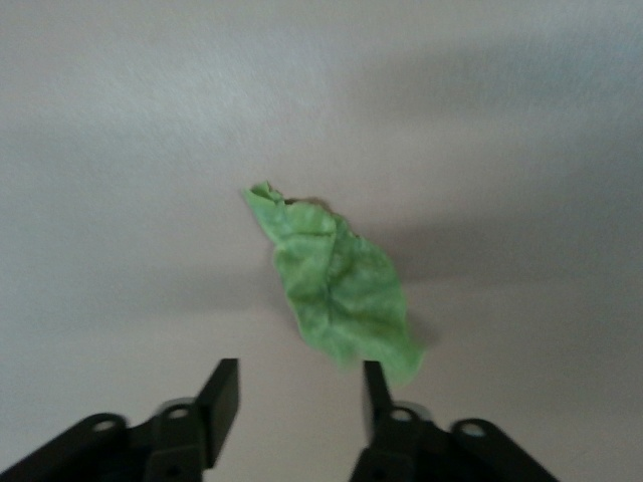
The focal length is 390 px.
Along the optical axis, the spot at (x=593, y=408) is offset behind the spot at (x=428, y=72) by 6.4 cm.
Along the optical axis, the spot at (x=263, y=400) is offset behind the spot at (x=493, y=17) by 10.3 cm.
The straight-line distance between the spot at (x=250, y=307) and the spot at (x=428, y=72) is 18.6 cm.
From where the picture was taken, the spot at (x=250, y=307) is about 27.3 cm away.
Going straight from the spot at (x=169, y=229) to the spot at (x=263, y=400) covers 14.8 cm.
The camera is separated from the spot at (x=169, y=229) by 25.8 cm.
The spot at (x=570, y=353) has a depth from the camera of 26.0 cm.
